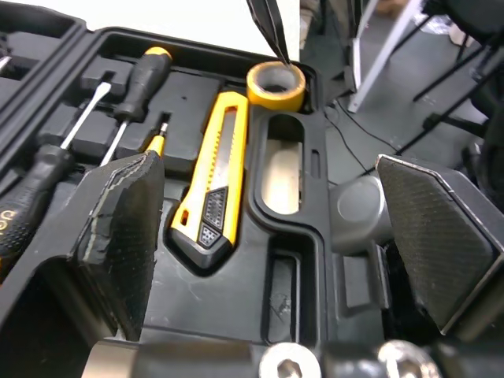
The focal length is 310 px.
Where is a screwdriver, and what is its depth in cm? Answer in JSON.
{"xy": [151, 70], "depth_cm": 23.7}
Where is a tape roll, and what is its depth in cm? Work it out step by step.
Position in the image: (276, 84)
Opposite edges: (247, 83), (304, 88)
Apparent size = √((304 - 247)² + (88 - 83)²) = 57 px
True size ≈ 4.4 cm
Distance from the camera = focal length · true size / apparent size = 310 · 4.4 / 57 = 23.9 cm
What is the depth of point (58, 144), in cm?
19.4
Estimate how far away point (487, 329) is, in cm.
6.0
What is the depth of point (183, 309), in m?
0.147
